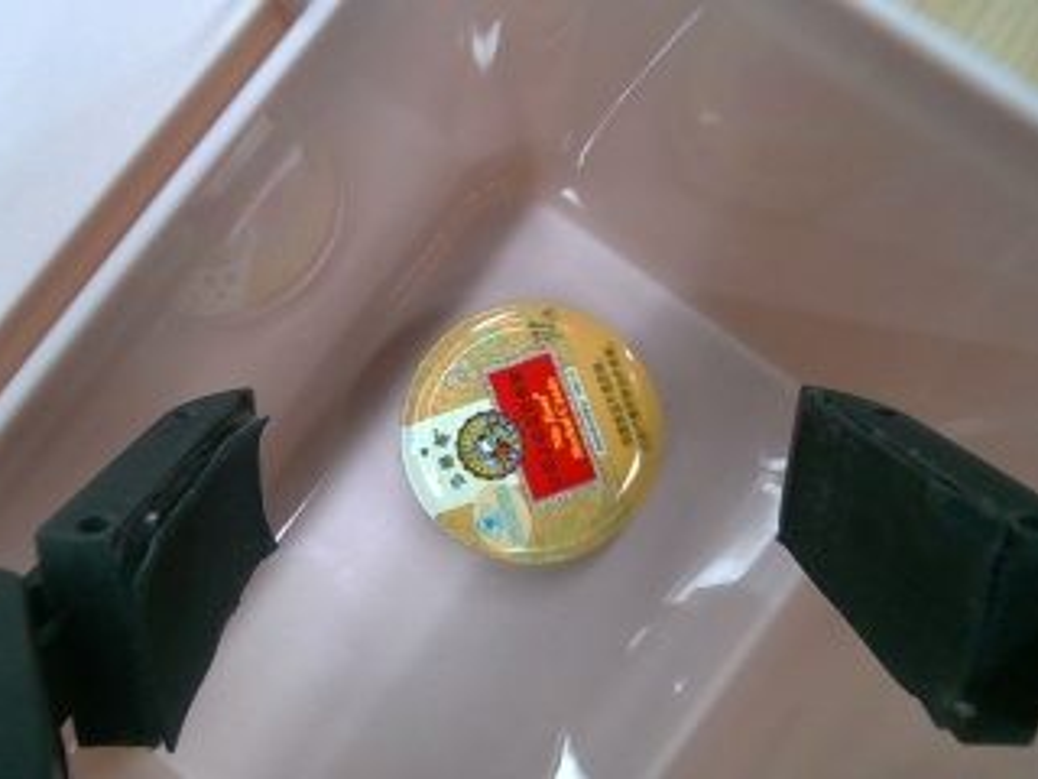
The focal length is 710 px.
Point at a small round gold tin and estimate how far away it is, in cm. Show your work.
Location: (530, 433)
Opposite edges: (403, 434), (660, 434)
Size in pixels = 660 - 403 = 257 px
True size ≈ 6.7 cm
Depth = focal length · true size / size in pixels = 710 · 6.7 / 257 = 18.5 cm
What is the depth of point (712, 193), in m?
0.162
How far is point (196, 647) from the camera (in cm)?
7.5
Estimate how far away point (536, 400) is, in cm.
18.6
